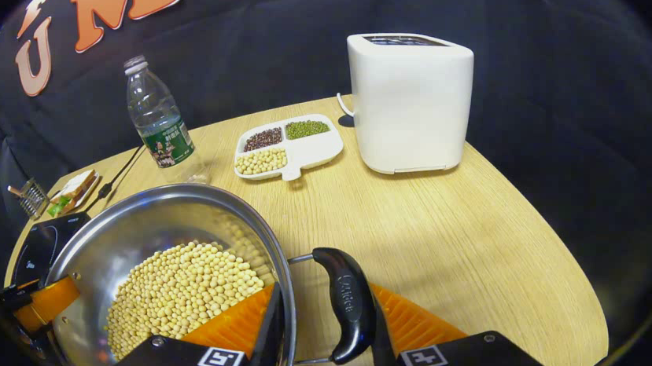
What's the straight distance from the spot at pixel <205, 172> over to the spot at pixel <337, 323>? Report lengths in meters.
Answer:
Approximately 0.278 meters.
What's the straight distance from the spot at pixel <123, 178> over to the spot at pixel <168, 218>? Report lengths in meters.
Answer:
Approximately 0.321 meters.
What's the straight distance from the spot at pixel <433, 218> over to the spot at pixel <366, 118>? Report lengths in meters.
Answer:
Approximately 0.128 meters.
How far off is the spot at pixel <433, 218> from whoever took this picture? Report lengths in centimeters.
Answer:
About 21.6 centimeters from the camera.
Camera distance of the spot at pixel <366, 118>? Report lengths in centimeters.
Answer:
It's about 23.9 centimeters away.
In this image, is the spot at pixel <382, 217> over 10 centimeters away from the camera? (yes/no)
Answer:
yes
